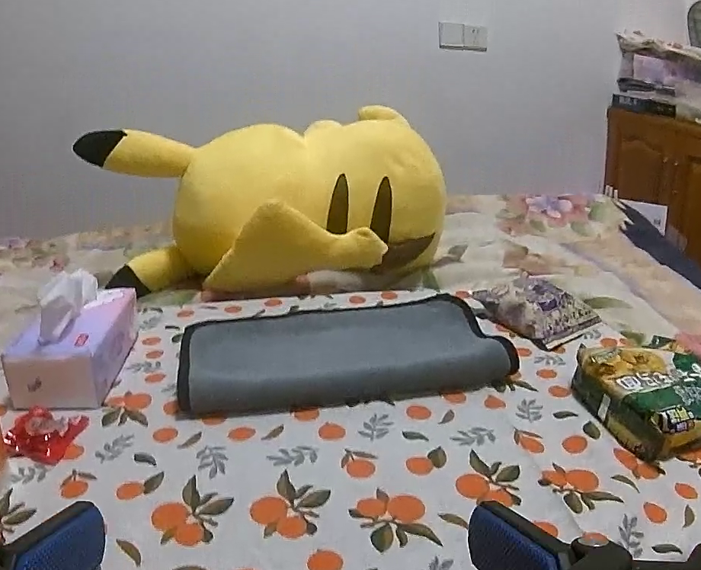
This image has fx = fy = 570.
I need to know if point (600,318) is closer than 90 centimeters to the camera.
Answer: yes
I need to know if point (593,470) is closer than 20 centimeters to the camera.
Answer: no
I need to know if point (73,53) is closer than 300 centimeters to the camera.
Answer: yes
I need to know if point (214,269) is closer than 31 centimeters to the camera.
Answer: no
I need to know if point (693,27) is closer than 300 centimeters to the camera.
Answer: yes
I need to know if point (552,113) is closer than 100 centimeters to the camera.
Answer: no
